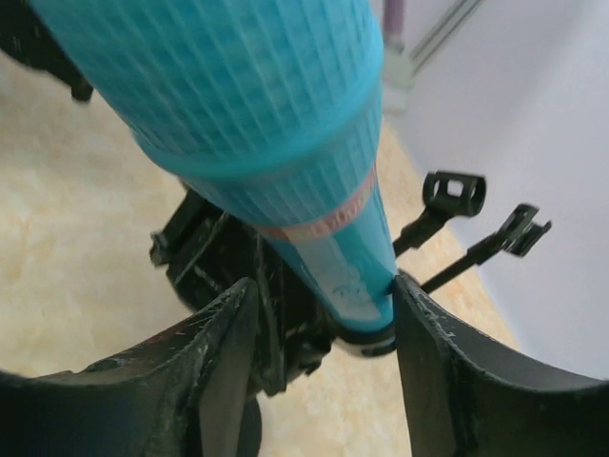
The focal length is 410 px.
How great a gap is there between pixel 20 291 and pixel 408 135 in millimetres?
785

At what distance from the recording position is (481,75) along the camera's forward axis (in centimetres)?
78.0

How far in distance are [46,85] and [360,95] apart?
0.458 metres

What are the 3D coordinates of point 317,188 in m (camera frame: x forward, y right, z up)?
(0.087, 0.003, 0.008)

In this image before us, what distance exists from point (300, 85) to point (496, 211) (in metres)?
0.773

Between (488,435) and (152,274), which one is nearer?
(488,435)

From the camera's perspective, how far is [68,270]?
333mm

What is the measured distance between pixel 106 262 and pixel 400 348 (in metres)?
0.297

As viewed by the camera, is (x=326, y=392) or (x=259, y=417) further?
(x=326, y=392)

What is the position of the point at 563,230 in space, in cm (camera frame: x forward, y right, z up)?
(65.8, 43.7, -0.4)

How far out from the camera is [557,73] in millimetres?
678

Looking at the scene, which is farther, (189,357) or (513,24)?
(513,24)

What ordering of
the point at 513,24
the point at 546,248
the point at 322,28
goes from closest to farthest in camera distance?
the point at 322,28
the point at 546,248
the point at 513,24

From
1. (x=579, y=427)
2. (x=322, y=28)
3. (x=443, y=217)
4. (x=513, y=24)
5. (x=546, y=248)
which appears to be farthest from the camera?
(x=513, y=24)

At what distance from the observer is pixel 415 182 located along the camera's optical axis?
2.672 feet

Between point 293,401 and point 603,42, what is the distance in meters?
0.720

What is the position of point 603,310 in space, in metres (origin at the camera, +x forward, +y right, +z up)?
(0.607, 0.471, -0.130)

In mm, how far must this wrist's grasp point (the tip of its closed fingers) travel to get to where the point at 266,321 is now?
61

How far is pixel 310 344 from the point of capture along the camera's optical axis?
213 mm

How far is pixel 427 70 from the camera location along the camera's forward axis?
0.875 meters

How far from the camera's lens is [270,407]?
35.8cm

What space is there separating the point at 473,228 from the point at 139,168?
2.001ft

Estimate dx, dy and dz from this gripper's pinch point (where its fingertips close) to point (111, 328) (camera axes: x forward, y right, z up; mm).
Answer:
(176, -154, -55)

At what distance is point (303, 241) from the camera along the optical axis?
104 millimetres

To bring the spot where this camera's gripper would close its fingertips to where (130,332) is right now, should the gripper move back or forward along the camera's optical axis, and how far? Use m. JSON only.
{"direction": "forward", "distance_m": 0.182}

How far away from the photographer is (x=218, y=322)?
0.336 feet

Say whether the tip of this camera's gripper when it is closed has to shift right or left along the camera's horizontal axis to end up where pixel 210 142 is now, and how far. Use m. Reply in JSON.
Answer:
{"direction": "left", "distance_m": 0.024}
